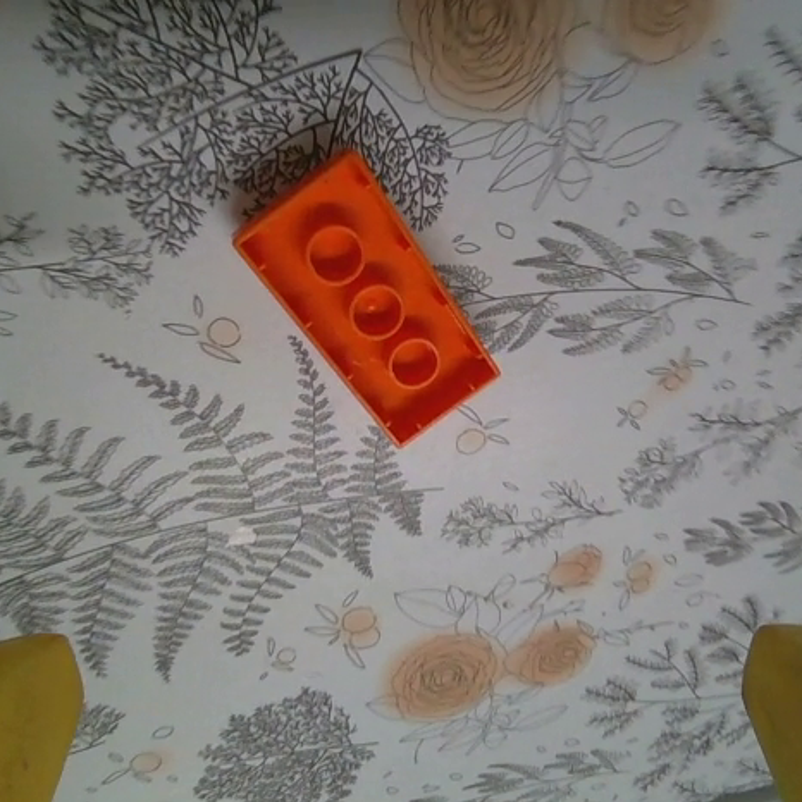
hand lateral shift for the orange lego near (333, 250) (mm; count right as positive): -16
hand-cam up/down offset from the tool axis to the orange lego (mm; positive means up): +40
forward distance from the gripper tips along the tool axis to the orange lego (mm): 77
